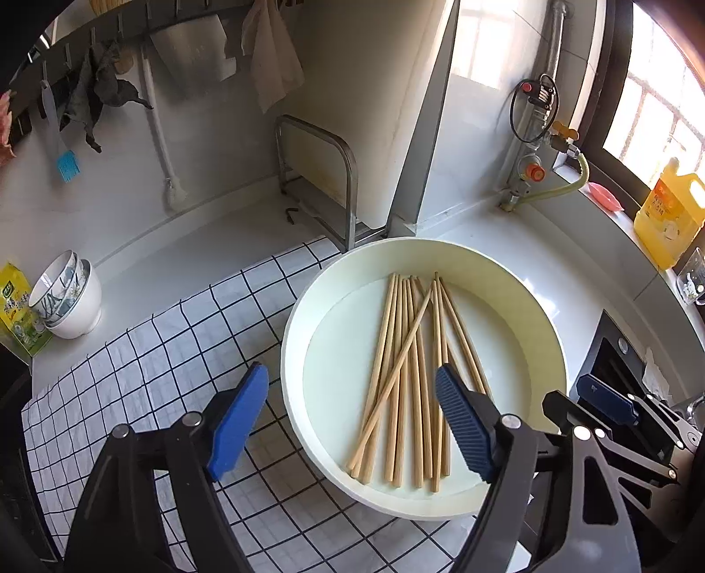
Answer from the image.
The depth gap between point 430,250 and the farther point 288,247 is 9.0 centimetres.
Between point 348,355 and point 521,128, the one closer to the camera is point 348,355.
Relative to the camera, point 149,206 sits at a depth of 33.9 centimetres.
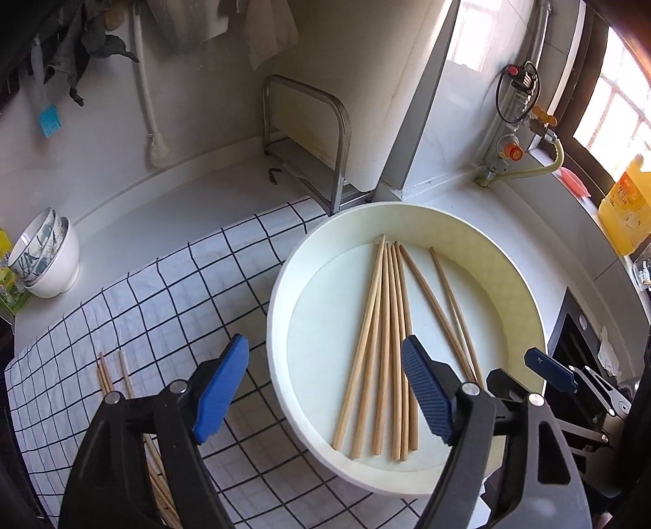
Between point 231,466 and point 136,241, the one closer to the camera is point 231,466.
Relative to the camera, point 277,226 sits at a depth of 29.3 centimetres.
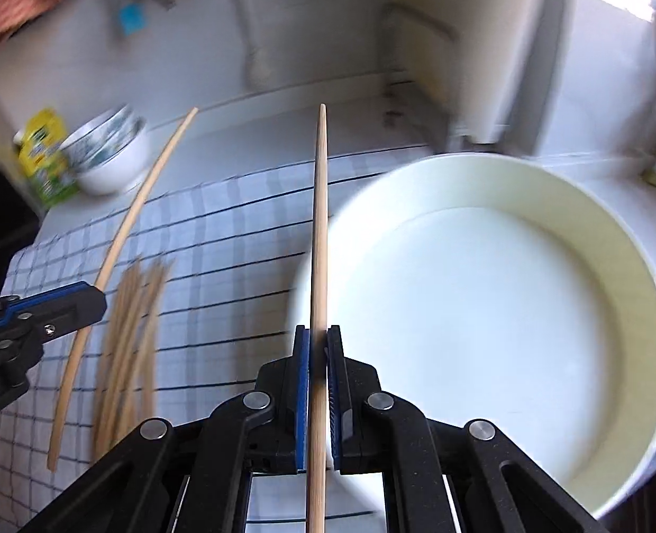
Between point 535,179 and point 114,86, the one closer to the camera is point 535,179.
Relative to the camera, point 228,410 sits at a depth of 7.1 centimetres.
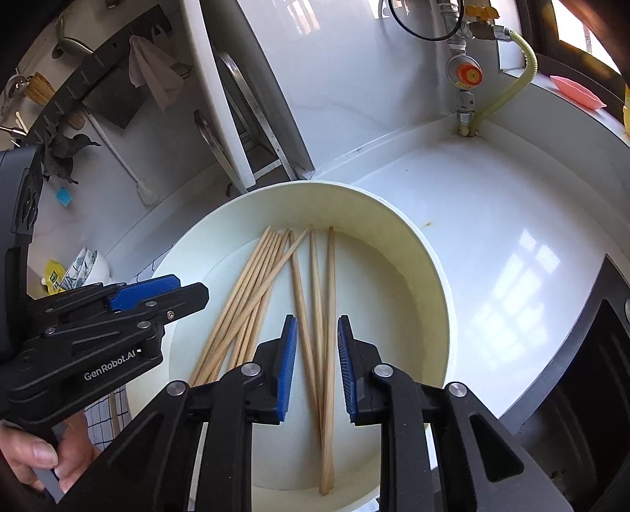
Between point 460,390 and point 499,381, the one closer to the camera is point 460,390.
Relative to the camera, point 135,169 sits at a depth of 37.3 centimetres.
